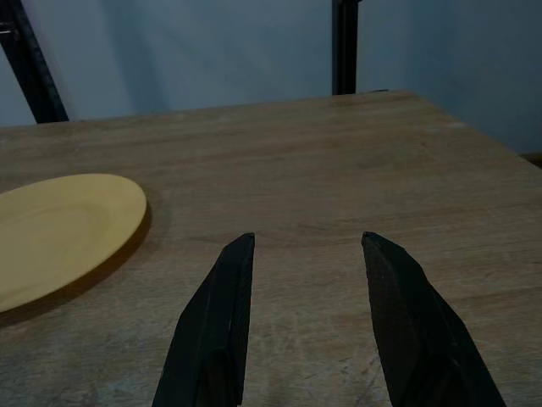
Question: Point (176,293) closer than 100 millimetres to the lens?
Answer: no

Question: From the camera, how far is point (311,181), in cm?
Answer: 34.6 centimetres

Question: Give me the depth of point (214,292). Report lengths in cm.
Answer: 7.7 centimetres

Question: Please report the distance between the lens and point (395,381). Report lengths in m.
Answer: 0.077 metres

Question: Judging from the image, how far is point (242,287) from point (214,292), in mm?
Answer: 7 millimetres

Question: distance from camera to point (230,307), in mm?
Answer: 73 millimetres

